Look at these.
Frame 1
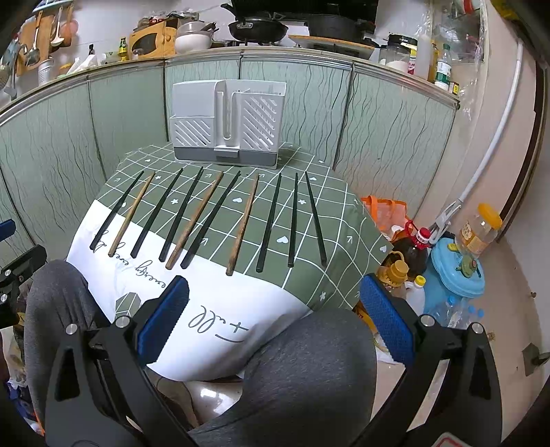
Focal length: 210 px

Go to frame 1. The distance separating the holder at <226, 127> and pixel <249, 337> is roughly 378 millimetres.
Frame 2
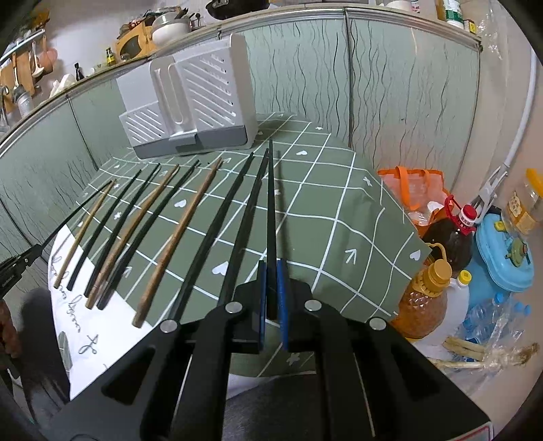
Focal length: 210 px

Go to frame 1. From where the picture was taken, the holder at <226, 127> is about 398 millimetres away.
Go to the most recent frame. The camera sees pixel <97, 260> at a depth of 180 millimetres.
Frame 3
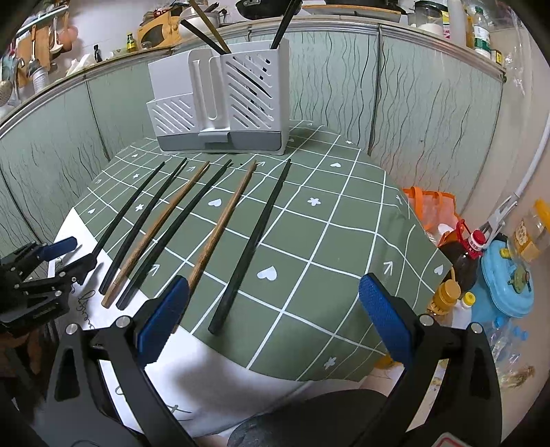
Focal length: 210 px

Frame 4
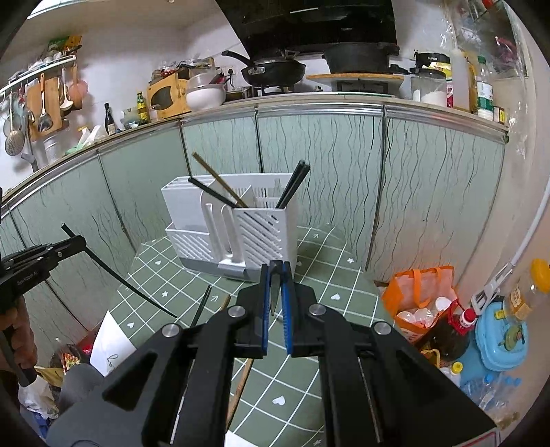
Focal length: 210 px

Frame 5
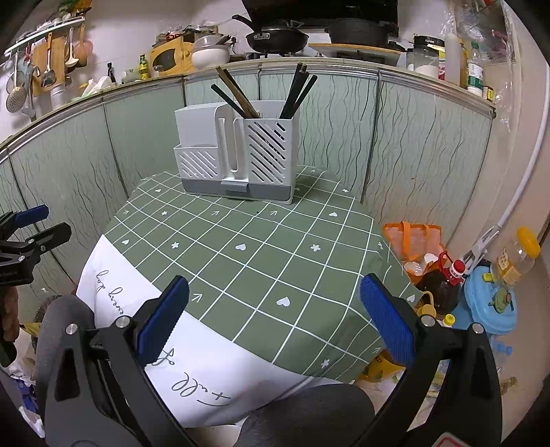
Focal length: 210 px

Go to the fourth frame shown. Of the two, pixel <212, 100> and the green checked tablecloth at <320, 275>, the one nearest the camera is the green checked tablecloth at <320, 275>.
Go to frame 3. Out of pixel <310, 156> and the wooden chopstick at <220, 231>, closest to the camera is the wooden chopstick at <220, 231>.
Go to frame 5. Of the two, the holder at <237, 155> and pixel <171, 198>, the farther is pixel <171, 198>.
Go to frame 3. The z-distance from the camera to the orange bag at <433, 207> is 518 millimetres.
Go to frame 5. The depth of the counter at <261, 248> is 310 millimetres.
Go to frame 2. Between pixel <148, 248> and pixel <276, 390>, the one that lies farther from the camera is pixel <148, 248>.
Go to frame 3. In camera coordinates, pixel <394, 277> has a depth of 169 millimetres.
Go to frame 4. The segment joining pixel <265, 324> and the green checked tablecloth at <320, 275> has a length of 332 millimetres.
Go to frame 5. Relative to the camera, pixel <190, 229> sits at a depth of 344 millimetres.
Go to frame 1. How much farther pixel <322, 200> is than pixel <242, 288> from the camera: 144 millimetres.
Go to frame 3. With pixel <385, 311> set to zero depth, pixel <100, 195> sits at 193 millimetres.
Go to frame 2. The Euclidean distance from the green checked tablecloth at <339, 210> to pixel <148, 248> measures 193 millimetres.
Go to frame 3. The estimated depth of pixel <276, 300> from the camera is 148 millimetres.
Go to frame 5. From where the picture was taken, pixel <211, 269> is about 278 millimetres away.
